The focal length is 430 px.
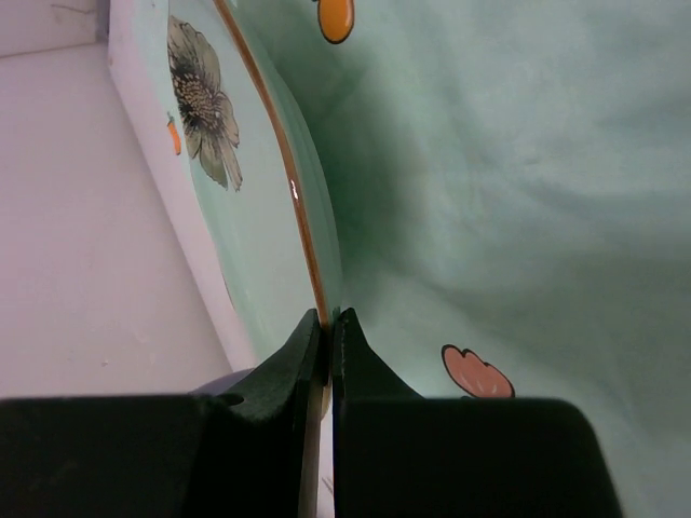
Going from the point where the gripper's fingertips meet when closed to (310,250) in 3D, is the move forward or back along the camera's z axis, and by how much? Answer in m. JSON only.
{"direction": "back", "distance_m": 0.024}

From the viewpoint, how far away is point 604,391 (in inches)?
4.27

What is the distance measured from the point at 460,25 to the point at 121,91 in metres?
0.670

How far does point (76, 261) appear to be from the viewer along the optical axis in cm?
65.3

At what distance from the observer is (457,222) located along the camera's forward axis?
13.0 centimetres

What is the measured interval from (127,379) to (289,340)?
0.716m

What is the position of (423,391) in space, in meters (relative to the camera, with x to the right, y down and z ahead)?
(0.034, 0.058, 0.191)

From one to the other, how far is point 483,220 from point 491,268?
1.5 cm

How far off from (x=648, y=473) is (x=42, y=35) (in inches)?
29.25

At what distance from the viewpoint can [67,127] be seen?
62.7cm

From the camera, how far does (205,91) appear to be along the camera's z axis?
0.666 ft

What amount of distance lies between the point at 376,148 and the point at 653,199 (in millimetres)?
89

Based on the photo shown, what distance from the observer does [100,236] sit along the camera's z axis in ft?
2.181

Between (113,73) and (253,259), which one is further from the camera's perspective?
(113,73)

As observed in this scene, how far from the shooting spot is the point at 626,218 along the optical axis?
87 mm

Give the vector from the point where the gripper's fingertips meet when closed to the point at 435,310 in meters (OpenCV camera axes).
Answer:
(0.038, -0.001, 0.009)

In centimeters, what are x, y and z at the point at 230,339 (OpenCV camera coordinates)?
(-18.6, 12.3, 67.7)

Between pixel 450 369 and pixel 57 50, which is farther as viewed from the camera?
pixel 57 50

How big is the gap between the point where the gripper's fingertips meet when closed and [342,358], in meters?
0.053

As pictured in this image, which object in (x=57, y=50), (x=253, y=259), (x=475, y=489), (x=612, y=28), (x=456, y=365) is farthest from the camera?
(x=57, y=50)

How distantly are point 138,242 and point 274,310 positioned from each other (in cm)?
54.1

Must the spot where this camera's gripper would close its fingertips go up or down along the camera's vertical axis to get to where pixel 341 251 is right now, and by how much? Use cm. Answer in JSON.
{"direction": "up", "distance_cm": 2.4}

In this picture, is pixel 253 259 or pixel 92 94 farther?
pixel 92 94

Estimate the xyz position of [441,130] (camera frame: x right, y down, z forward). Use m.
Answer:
(0.027, -0.037, 0.121)

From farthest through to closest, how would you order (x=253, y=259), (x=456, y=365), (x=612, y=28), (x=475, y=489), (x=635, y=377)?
(x=253, y=259)
(x=456, y=365)
(x=635, y=377)
(x=612, y=28)
(x=475, y=489)

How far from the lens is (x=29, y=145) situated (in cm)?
60.8

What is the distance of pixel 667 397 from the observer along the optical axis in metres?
0.094
